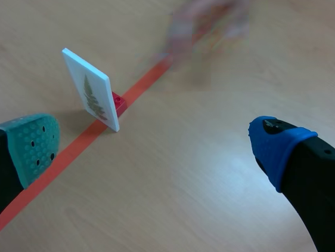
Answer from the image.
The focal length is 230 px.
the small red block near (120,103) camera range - 333 mm
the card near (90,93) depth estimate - 269 mm
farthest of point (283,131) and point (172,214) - point (172,214)
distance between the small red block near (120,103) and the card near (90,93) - 68 mm
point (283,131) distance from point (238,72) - 301 mm
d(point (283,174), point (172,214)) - 213 mm
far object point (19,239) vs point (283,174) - point (19,239)
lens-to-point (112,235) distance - 272 mm
